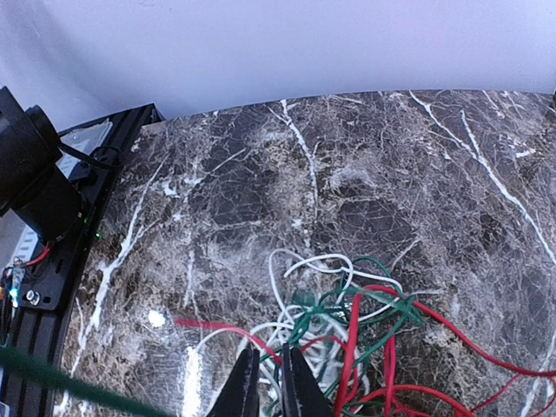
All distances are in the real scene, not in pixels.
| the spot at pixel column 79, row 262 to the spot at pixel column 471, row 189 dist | 36.0 cm |
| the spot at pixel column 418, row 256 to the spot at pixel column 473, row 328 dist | 6.6 cm |
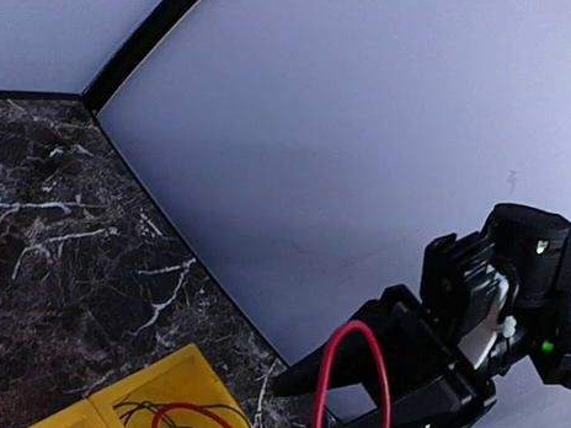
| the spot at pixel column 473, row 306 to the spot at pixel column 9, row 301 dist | 33.9 cm |
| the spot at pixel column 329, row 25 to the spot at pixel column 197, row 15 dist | 20.7 cm |
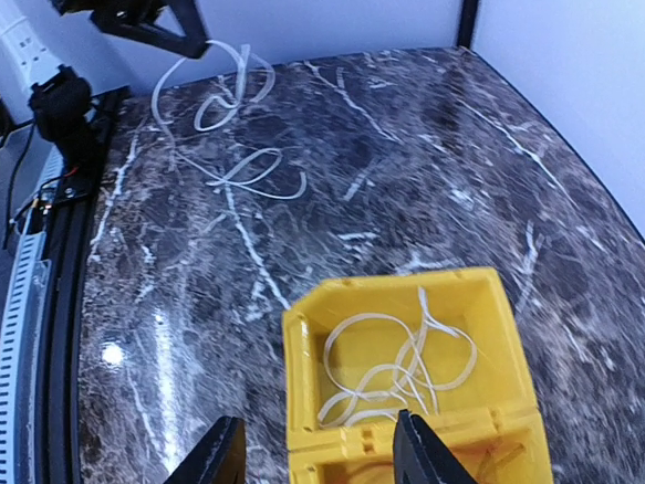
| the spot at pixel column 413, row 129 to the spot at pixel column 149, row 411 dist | 48.1 cm |
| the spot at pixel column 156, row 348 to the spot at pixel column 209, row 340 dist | 5.5 cm |
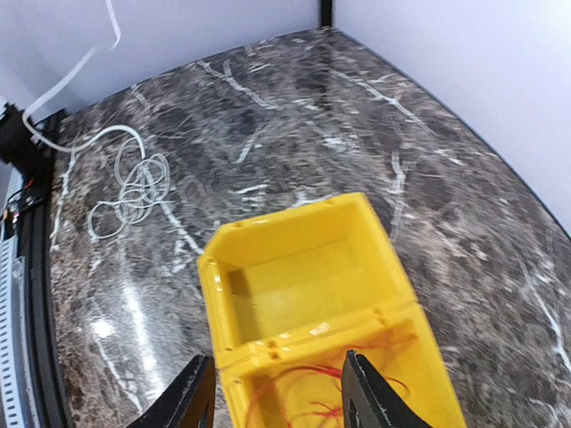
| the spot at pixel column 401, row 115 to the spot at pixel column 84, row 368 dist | 59.2 cm |
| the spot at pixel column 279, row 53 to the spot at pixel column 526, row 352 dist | 69.3 cm |
